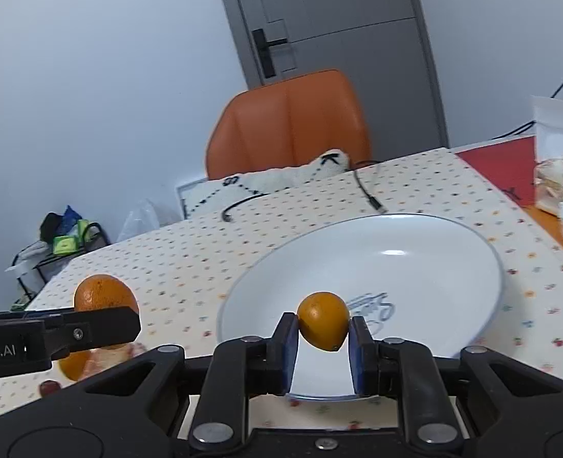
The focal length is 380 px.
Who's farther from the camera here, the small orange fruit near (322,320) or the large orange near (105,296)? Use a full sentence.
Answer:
Comparing the small orange fruit near (322,320) with the large orange near (105,296), the object at greater depth is the large orange.
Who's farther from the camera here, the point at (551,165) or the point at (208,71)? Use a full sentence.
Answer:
Comparing the point at (551,165) with the point at (208,71), the object at greater depth is the point at (208,71).
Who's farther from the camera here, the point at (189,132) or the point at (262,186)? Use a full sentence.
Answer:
Comparing the point at (189,132) with the point at (262,186), the object at greater depth is the point at (189,132).
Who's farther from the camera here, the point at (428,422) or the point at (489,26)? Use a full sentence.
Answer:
Comparing the point at (428,422) with the point at (489,26), the object at greater depth is the point at (489,26).
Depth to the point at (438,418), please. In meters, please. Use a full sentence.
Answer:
The estimated depth of the point at (438,418) from the camera is 0.058 m.
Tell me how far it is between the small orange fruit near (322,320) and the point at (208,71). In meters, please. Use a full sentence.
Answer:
A straight line from the small orange fruit near (322,320) to the point at (208,71) would be 1.762 m long.
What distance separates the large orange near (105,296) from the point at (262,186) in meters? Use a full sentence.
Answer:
The distance from the large orange near (105,296) to the point at (262,186) is 0.791 m.
